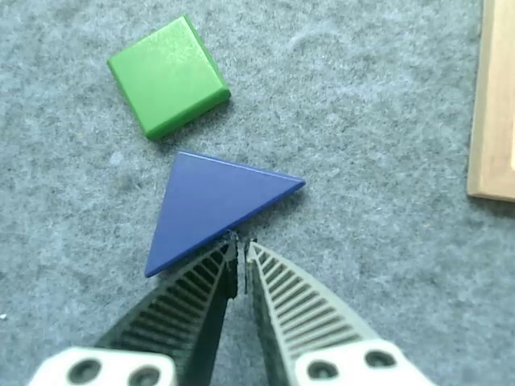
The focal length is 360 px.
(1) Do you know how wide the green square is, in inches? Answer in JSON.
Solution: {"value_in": 1.4}
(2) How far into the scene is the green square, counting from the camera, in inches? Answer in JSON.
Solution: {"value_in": 5.3}
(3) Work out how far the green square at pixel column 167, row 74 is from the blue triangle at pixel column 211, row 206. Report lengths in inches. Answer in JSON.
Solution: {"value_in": 2.0}
